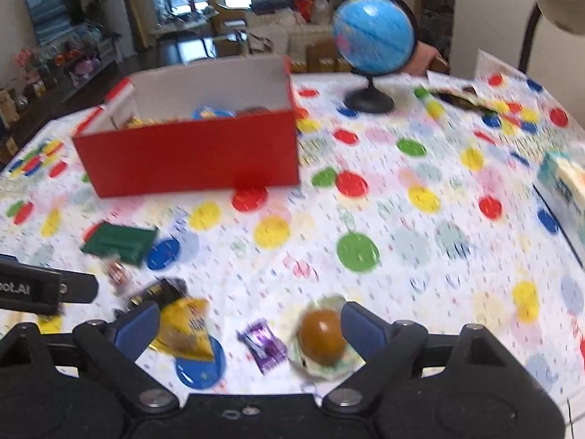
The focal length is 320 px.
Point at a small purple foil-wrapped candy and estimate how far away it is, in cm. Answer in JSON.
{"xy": [264, 341], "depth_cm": 24.9}
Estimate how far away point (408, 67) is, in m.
0.772
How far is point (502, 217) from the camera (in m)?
0.309
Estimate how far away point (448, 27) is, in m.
2.456
